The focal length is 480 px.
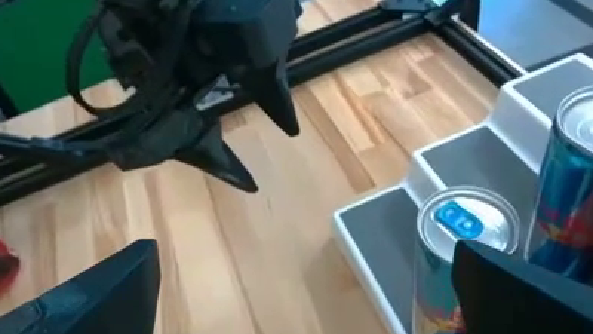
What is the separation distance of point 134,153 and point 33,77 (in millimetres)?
1446

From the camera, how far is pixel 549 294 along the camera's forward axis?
79 millimetres

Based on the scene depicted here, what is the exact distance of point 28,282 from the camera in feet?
1.66

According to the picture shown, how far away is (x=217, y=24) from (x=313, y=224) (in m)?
0.26

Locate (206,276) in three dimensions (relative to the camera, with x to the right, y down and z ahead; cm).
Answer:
(-8.8, 10.8, 46.8)

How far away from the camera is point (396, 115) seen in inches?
22.33

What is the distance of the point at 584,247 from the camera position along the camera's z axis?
10.82 inches

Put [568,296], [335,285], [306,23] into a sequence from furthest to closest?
[306,23] > [335,285] > [568,296]

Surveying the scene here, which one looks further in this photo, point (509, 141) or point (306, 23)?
point (306, 23)

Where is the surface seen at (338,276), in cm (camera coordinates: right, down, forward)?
(3.8, 10.0, 44.2)

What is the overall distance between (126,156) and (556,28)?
2006mm

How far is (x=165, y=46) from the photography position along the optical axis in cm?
29.8

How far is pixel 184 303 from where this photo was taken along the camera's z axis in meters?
0.45

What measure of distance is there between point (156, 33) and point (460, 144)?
10.41 inches

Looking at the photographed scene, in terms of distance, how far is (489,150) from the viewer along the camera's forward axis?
0.41 m

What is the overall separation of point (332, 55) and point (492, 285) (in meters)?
0.58

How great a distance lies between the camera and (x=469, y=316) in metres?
0.10

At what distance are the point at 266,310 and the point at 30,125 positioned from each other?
0.49 m

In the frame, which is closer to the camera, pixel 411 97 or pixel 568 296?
pixel 568 296

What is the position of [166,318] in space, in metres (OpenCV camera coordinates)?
(-0.123, 0.143, 0.446)

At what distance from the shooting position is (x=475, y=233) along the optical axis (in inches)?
9.89

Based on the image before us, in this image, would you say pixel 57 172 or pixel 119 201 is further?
pixel 57 172

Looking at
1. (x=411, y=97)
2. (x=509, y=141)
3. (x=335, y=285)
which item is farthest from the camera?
(x=411, y=97)
